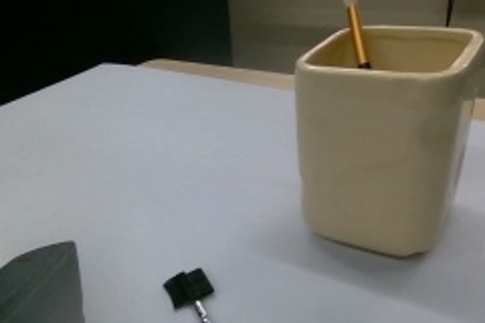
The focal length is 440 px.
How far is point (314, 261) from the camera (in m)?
0.27
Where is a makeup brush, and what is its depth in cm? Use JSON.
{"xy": [362, 51], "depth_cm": 25.4}
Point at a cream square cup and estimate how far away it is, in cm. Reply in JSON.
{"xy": [382, 116], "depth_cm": 20.4}
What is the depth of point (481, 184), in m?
0.31
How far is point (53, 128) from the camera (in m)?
0.49
